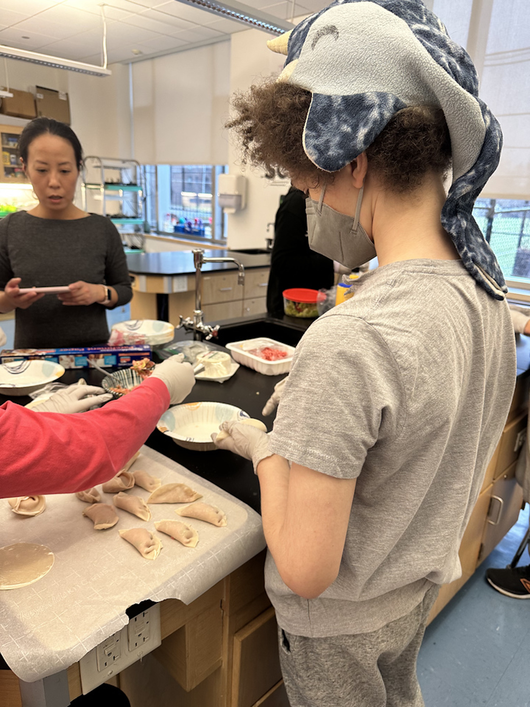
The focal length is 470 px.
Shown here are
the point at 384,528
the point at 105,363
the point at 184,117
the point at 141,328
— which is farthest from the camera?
the point at 184,117

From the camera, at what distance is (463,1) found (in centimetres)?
332

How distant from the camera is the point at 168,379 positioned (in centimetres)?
108

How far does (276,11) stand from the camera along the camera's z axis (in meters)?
4.25

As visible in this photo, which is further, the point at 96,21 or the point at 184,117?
the point at 184,117

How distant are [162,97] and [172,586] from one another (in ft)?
22.3

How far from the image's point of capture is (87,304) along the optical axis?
181 centimetres

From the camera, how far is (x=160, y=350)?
1697mm

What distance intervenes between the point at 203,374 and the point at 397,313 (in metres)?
1.09

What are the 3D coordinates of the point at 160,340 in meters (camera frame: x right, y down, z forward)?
(-0.40, -0.05, 1.81)

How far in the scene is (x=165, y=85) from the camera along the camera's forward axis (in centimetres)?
617

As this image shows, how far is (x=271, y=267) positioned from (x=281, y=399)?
2.01m

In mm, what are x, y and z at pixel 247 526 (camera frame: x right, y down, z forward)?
(-32, 318, 872)

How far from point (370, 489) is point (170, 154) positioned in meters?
6.52

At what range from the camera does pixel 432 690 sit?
1.58m

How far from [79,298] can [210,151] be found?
15.2ft

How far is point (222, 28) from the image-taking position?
4855 millimetres

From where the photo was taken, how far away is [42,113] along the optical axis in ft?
21.5

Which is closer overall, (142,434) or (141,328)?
(142,434)

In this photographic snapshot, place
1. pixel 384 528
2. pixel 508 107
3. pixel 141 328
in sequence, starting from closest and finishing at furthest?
pixel 384 528 → pixel 141 328 → pixel 508 107

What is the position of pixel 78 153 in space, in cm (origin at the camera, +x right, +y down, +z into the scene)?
(-73, -78, 184)

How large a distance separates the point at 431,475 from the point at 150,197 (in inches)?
289

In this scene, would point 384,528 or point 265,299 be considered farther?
point 265,299
